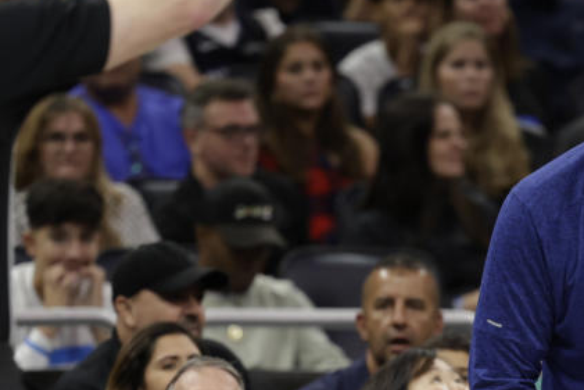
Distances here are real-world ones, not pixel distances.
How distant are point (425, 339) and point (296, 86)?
15.0 feet

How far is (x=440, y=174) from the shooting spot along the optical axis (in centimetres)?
1716

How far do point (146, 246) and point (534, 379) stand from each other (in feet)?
16.2

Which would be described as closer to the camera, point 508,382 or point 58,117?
point 508,382

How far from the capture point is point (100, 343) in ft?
45.9

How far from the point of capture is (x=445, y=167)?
17.2 metres

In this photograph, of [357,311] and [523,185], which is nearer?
[523,185]

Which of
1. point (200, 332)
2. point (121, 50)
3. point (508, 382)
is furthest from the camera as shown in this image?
point (200, 332)

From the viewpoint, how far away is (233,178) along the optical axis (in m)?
16.5

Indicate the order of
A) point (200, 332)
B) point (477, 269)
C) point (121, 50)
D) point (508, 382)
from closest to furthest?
point (121, 50), point (508, 382), point (200, 332), point (477, 269)

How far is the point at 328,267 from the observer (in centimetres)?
1612

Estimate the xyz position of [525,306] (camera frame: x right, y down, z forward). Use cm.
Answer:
(52, 25, 896)

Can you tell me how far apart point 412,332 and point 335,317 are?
387mm

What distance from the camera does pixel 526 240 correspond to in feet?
29.5

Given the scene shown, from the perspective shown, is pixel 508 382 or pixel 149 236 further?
pixel 149 236

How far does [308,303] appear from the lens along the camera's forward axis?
51.9ft

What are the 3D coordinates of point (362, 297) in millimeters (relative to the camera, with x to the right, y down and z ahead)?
(260, 378, 14863)

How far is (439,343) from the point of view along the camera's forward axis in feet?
42.3

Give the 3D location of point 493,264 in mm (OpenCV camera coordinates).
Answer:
(451, 155, 9053)

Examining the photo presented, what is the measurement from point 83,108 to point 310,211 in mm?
1546

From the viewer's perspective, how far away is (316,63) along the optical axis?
1834 cm

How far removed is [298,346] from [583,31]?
245 inches

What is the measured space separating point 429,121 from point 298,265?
47.8 inches
